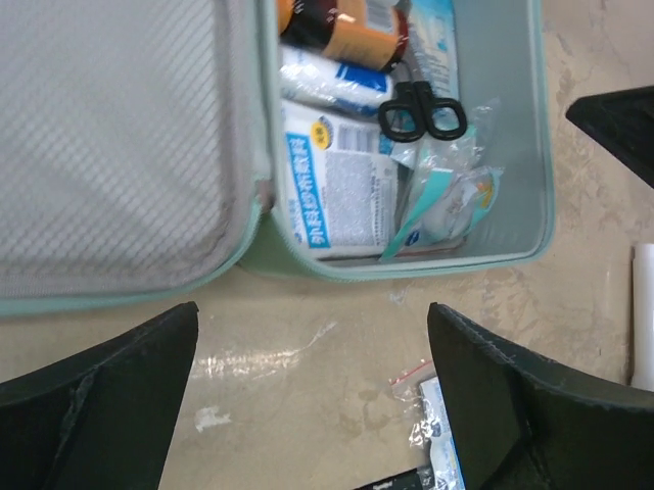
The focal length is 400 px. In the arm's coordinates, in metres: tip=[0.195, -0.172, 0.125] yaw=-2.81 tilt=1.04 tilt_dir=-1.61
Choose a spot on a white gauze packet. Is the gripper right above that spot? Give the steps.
White gauze packet: at (341, 183)
Where the gripper would land: (223, 302)
Error right in the image ≈ 0.068 m
Error up in the image ≈ 0.077 m
Image right, in the arm's axes = (cos(yaw), sin(yaw)) = (cos(-2.81), sin(-2.81)) = (-0.946, -0.326)
Image up, in the arm's axes = (-sin(yaw), cos(yaw)) = (0.326, -0.946)
Move = error right × image right + error up × image up = 0.068 × (-0.946, -0.326) + 0.077 × (0.326, -0.946) = (-0.039, -0.095) m
New position = tip + move = (0.195, -0.172) + (-0.039, -0.095) = (0.156, -0.267) m
Length of the move = √((-0.039)² + (-0.095)²) = 0.103 m
Lined up (within 0.02 m)? 0.103 ≥ 0.02, so no
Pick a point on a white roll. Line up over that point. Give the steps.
White roll: at (314, 81)
Where the gripper would land: (223, 302)
Error right in the image ≈ 0.040 m
Error up in the image ≈ 0.134 m
Image right, in the arm's axes = (cos(yaw), sin(yaw)) = (cos(-2.81), sin(-2.81)) = (-0.946, -0.326)
Image up, in the arm's axes = (-sin(yaw), cos(yaw)) = (0.326, -0.946)
Move = error right × image right + error up × image up = 0.040 × (-0.946, -0.326) + 0.134 × (0.326, -0.946) = (0.006, -0.140) m
New position = tip + move = (0.195, -0.172) + (0.006, -0.140) = (0.201, -0.312) m
Length of the move = √(0.006² + (-0.140)²) = 0.140 m
Already lined up (within 0.02 m)? 0.140 ≥ 0.02, so no
